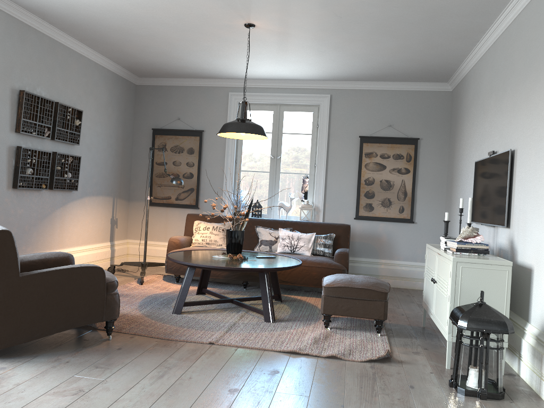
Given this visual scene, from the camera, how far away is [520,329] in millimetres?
3235

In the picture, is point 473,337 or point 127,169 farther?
point 127,169

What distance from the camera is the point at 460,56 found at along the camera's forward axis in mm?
5088

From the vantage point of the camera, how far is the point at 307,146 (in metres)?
6.59

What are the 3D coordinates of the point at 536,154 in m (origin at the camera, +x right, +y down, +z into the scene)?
(1.79, -0.31, 3.20)

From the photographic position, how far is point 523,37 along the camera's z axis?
11.8ft

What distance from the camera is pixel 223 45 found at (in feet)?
17.1

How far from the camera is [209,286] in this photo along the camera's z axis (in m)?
5.54

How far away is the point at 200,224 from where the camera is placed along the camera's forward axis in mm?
6020

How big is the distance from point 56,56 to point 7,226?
1913mm

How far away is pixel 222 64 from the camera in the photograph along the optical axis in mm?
5951

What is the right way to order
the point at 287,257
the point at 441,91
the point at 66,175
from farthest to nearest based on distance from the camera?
the point at 441,91 > the point at 66,175 > the point at 287,257

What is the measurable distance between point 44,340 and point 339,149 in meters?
4.40

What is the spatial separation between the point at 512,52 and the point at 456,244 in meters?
1.69

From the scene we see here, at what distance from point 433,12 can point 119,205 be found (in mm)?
4751

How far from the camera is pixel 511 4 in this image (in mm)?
3716

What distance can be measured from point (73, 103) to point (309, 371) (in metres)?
4.19

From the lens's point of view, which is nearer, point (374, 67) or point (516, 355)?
point (516, 355)

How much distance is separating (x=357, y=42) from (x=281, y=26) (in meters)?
0.85

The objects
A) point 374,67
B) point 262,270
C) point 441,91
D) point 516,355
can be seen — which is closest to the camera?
point 516,355

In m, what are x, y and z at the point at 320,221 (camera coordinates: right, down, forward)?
(0.67, 0.28, 6.47)

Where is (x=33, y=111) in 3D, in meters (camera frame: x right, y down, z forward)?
(-2.39, -0.89, 4.73)

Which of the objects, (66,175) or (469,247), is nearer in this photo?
(469,247)
